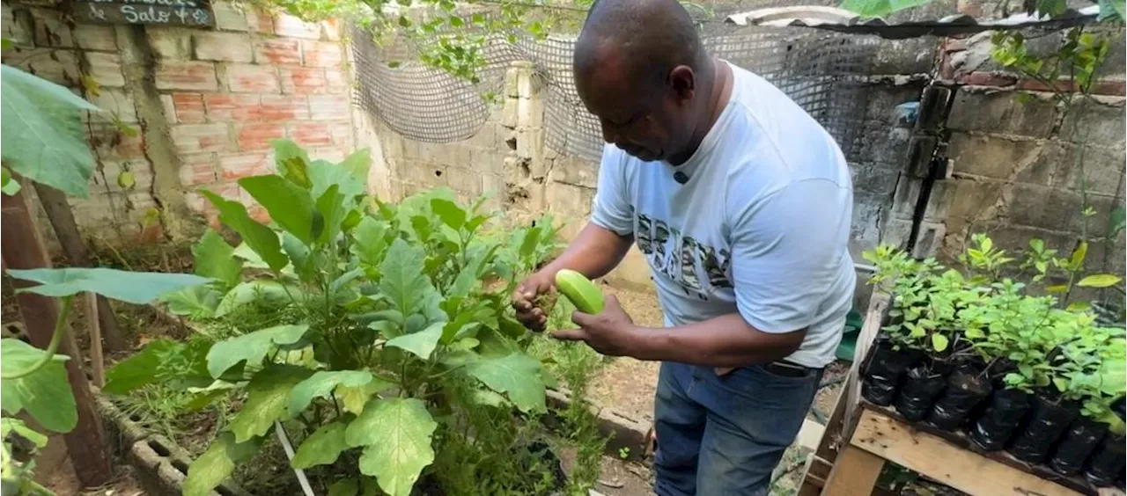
Is the white t-shirt at column 745, row 222 set back farther from the camera than the large green leaf at column 106, row 283? Write 1 for yes and 0 for no.
Answer: 1
Distance of the stone block at column 1002, row 113 from the lens? [feet] Digits only.
Answer: 6.9
Camera-to-pixel column 831, row 69 range? [feet] Digits only.
Answer: 7.6
